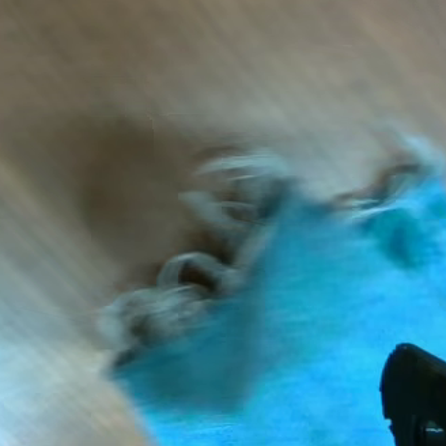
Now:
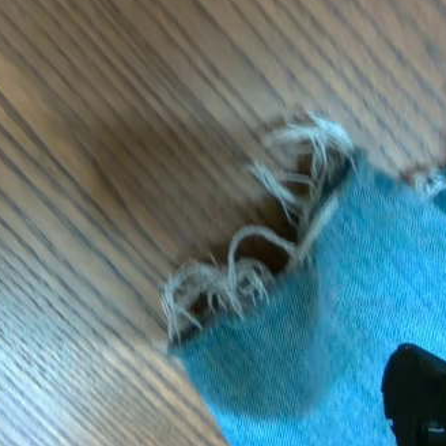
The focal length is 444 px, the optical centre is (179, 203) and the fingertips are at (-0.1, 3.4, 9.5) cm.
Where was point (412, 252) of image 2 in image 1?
[339, 276]
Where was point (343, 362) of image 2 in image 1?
[271, 382]
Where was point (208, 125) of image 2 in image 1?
[143, 153]
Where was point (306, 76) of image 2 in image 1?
[239, 109]
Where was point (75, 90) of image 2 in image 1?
[22, 119]
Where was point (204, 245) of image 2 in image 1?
[141, 268]
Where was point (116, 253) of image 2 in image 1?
[56, 276]
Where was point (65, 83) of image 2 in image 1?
[15, 112]
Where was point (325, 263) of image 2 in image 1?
[259, 287]
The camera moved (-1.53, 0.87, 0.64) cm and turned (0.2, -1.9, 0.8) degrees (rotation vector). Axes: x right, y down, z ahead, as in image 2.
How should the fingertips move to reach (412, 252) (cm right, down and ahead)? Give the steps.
Same point in image 1: (339, 276)
Lens distortion: small
Corrected for the turn = (339, 276) rotated by (-0.2, 1.9, -0.8) degrees = (357, 276)
Shift in x = 357 − 412 = -55 px
Pixels from centre = 357 − 179 = 178 px
Depth = (focal length × move right − pixels from centre × move ahead) ÷ shift = (444 × (-1.53) − 178 × 0.64) ÷ (-55) = (-679.32 − 113.92) ÷ (-55) = -793.24 ÷ (-55) = 14.4 cm
Right of the camera = (x − centre x) × depth ÷ focal length = (412 − 179) × 14.4 ÷ 444 = 7.6 cm
Down from the camera = (y − centre y) × depth ÷ focal length = (252 − 203) × 14.4 ÷ 444 = 1.6 cm
From the fingertips = (right, down, depth) − fingertips = (7.6, 1.6, 14.4) − (-0.1, 3.4, 9.5) = (7.7, -1.8, 4.9) cm
Between the fingers? no
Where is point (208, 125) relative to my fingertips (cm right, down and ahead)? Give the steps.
Same point in image 1: (143, 153)
Lens distortion: small
Corrected for the turn = (143, 153) rotated by (-0.2, 1.9, -0.8) degrees = (157, 155)
Shift in x = 157 − 208 = -51 px
Pixels from centre = 157 − 179 = -22 px
Depth = (focal length × move right − pixels from centre × move ahead) ÷ shift = (444 × (-1.53) − (-22) × 0.64) ÷ (-51) = (-679.32 − (-14.08)) ÷ (-51) = -665.24 ÷ (-51) = 13.0 cm
Right of the camera = (x − centre x) × depth ÷ focal length = (208 − 179) × 13.0 ÷ 444 = 0.8 cm
Down from the camera = (y − centre y) × depth ÷ focal length = (125 − 203) × 13.0 ÷ 444 = -2.3 cm
From the fingertips = (right, down, depth) − fingertips = (0.8, -2.3, 13.0) − (-0.1, 3.4, 9.5) = (0.9, -5.7, 3.5) cm
Between the fingers? no
